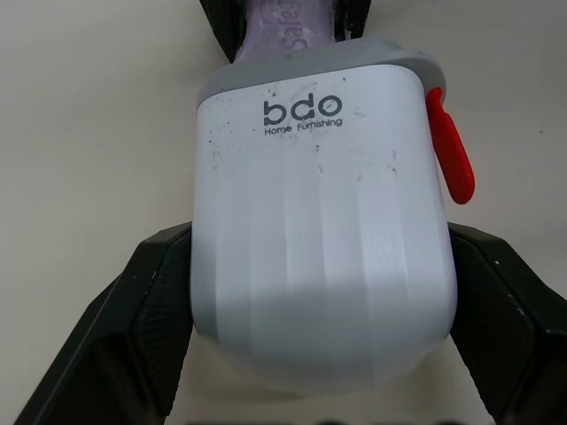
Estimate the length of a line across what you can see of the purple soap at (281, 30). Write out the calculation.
Actual span ~ 3.2 cm
Opposite edges: (246, 30), (333, 30)
Span in the image = 333 - 246 = 87 px
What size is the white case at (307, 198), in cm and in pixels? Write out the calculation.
Actual span ~ 7.5 cm
Opposite edges: (287, 79), (340, 391)
Span in the image = sqrt((340 - 287)**2 + (391 - 79)**2) = 316 px
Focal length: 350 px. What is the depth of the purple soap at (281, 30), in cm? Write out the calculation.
Distance = focal length * actual span / span in the image = 350 * 3.2 / 87 = 12.9 cm
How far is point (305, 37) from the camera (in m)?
0.122
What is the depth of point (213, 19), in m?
0.142
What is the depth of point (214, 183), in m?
0.083
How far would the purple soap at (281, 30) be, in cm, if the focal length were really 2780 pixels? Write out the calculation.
Distance = focal length * actual span / span in the image = 2780 * 3.2 / 87 = 102.3 cm
